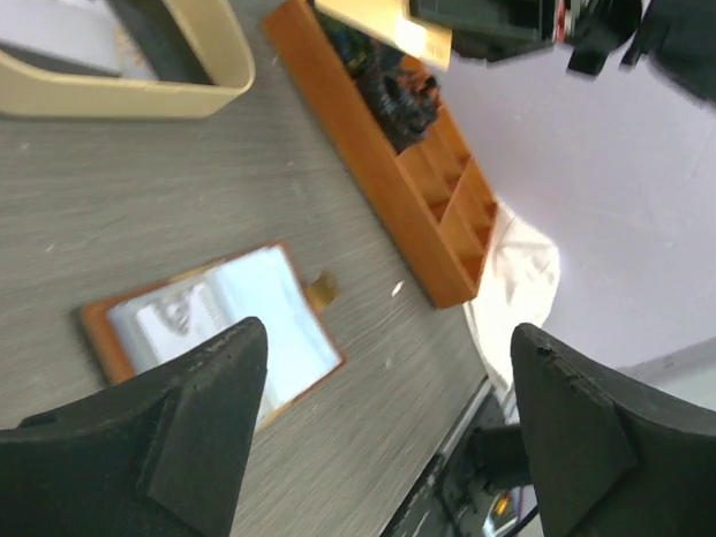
The picture puts the spot at column 527, row 175 at a depth of 28.6 in.
The z-distance from the camera to the spot at column 670, row 285 is 26.3 in.
The depth of the spot at column 693, row 294 is 25.9 in.
